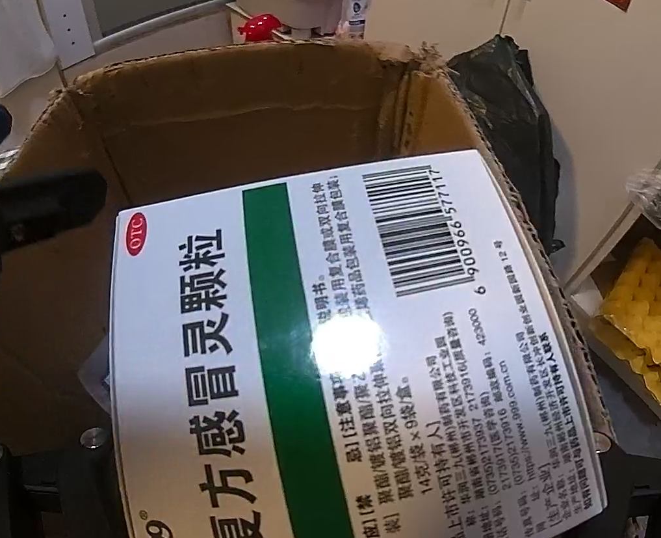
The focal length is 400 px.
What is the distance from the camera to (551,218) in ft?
1.833

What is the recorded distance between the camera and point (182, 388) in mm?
59

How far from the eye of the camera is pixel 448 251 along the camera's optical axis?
0.227ft

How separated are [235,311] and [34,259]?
17.4 cm

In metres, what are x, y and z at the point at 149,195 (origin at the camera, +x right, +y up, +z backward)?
(-0.136, 0.053, -0.275)

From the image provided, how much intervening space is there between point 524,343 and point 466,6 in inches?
27.92

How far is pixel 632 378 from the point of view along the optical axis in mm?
650

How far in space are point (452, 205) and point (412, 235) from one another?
0.011 meters

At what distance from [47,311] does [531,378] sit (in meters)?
0.219

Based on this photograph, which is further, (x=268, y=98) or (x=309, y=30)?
(x=309, y=30)

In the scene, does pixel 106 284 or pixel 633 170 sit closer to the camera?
pixel 106 284

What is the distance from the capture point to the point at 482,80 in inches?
20.72

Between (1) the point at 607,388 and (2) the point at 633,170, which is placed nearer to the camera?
(2) the point at 633,170

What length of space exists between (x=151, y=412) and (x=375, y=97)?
218 millimetres

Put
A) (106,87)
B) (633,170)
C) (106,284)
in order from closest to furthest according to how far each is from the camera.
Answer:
(106,87) < (106,284) < (633,170)

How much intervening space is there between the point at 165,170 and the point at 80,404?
16.4 cm

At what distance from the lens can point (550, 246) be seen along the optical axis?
59.5 centimetres

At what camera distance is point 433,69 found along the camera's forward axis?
0.195 meters

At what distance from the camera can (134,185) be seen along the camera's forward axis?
0.869ft

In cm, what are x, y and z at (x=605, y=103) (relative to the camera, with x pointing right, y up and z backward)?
(40.3, 23.9, -45.2)

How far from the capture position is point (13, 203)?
0.077 m

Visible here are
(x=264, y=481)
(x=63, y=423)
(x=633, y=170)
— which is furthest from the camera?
(x=633, y=170)

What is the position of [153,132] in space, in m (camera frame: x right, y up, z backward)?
(-0.114, 0.086, -0.229)
